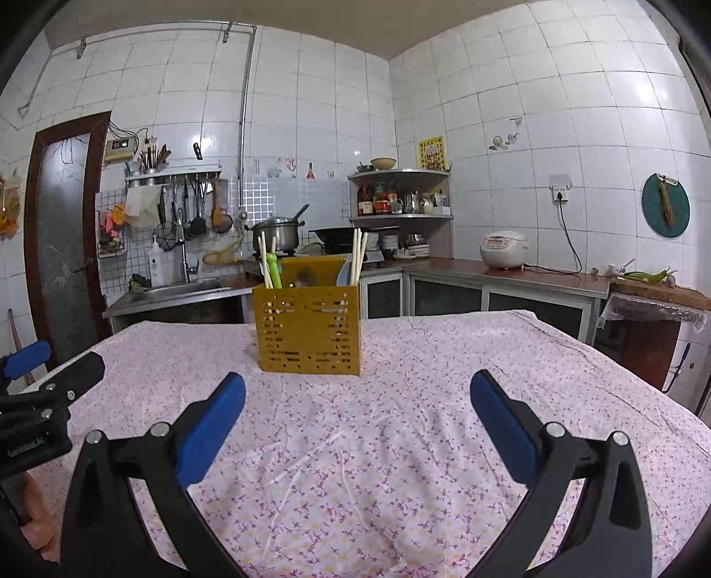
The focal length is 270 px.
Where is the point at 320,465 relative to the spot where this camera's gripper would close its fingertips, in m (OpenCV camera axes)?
(-0.033, 0.121, 0.082)

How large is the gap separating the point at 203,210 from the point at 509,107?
2.014m

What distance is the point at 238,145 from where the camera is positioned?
1.426 metres

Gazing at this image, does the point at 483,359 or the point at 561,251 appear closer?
the point at 483,359

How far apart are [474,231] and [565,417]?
1.712 meters

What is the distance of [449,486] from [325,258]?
0.361 meters

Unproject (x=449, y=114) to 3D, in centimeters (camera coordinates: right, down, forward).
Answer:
(70.3, -134.9, 167.0)

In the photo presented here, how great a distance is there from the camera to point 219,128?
132.9 centimetres

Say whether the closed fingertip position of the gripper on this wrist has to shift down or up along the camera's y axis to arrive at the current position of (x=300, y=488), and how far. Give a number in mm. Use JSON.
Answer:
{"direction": "down", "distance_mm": 128}

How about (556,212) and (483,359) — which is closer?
(483,359)

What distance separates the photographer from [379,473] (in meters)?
0.201

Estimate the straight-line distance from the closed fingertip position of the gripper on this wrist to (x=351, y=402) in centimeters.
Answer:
21.1

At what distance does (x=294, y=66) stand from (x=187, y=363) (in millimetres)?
2132

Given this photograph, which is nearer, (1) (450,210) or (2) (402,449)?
(2) (402,449)

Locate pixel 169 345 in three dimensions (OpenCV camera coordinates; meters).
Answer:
(-0.387, 0.110, 0.463)

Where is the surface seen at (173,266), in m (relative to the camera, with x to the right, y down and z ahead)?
(-1.045, -0.146, 1.307)

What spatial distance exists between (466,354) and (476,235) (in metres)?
1.534

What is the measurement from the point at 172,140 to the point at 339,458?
70.27 inches

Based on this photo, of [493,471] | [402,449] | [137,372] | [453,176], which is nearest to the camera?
[493,471]

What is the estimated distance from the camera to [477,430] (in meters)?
0.242

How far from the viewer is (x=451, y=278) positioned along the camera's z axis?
1.301 meters

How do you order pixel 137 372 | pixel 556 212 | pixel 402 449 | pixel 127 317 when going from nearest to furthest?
pixel 402 449 → pixel 137 372 → pixel 127 317 → pixel 556 212

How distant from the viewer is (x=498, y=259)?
1.275 m

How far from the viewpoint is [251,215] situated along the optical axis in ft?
5.105

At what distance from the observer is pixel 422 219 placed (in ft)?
6.755

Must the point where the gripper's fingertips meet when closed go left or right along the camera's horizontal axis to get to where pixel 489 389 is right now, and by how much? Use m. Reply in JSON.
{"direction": "right", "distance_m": 0.047}

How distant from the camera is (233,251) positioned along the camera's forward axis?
1519mm
